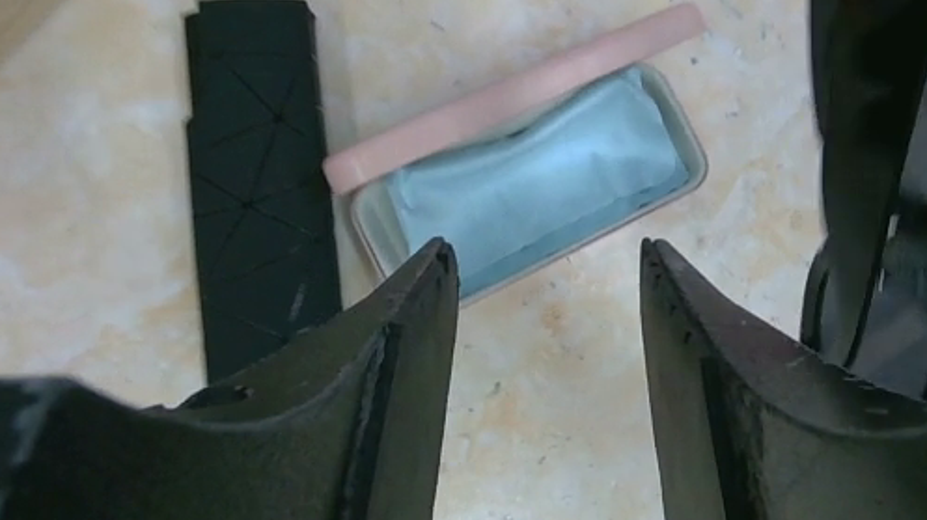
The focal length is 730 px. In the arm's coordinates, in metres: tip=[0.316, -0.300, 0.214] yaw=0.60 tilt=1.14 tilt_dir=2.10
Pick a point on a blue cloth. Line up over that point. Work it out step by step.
Blue cloth: pixel (517, 200)
Where the gripper would land: (487, 316)
Offset right in the picture ≈ 0.012 m
Offset up in the picture ≈ 0.053 m
Picture right, in the arm's axes = (cos(yaw), sin(yaw)) = (cos(0.60), sin(0.60)) = (0.825, 0.565)
Picture up, in the arm's axes = (-sin(yaw), cos(yaw)) = (-0.565, 0.825)
Move = offset right × picture right + offset up × picture up = 0.012 × (0.825, 0.565) + 0.053 × (-0.565, 0.825) = (-0.020, 0.051) m
Target = tip + move = (0.316, -0.300) + (-0.020, 0.051) = (0.296, -0.249) m
Length of the move = √((-0.020)² + 0.051²) = 0.055 m
Lined up before moving (within 0.02 m)? 0.055 ≥ 0.02, so no
